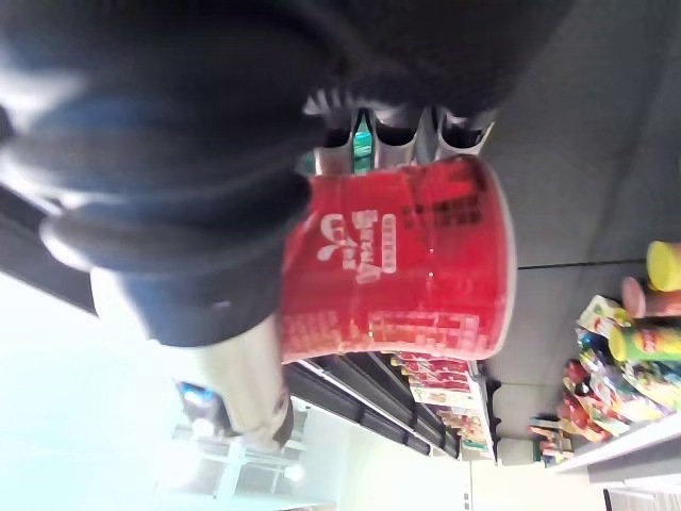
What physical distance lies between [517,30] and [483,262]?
5.0cm

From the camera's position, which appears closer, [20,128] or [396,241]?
[20,128]

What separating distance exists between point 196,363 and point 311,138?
0.178 ft

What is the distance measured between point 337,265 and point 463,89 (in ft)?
0.169

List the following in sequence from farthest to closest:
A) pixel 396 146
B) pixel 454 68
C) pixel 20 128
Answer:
1. pixel 396 146
2. pixel 454 68
3. pixel 20 128

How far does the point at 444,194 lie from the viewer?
9.0 cm

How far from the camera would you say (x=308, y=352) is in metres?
0.095

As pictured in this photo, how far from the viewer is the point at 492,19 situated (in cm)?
6.0

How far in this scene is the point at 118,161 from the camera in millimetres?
47

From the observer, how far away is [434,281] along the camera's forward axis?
0.085 m

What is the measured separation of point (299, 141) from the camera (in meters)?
0.058

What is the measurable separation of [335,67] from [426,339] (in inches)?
2.76

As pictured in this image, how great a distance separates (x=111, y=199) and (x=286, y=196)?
0.094ft

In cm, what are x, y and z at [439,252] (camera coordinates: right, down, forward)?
(2.9, -0.4, 8.5)

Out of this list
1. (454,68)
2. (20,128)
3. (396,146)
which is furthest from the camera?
(396,146)

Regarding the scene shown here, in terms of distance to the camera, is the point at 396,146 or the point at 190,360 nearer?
the point at 190,360

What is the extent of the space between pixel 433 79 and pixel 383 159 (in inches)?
2.71

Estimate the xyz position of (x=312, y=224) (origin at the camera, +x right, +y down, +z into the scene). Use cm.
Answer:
(-0.5, -1.2, 8.8)

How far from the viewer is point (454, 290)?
8.5 centimetres

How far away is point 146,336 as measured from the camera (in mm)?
69

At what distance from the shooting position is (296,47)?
5.2 cm

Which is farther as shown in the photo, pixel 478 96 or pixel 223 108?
pixel 478 96

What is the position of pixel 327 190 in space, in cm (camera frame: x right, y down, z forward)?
(-0.1, -2.2, 9.2)
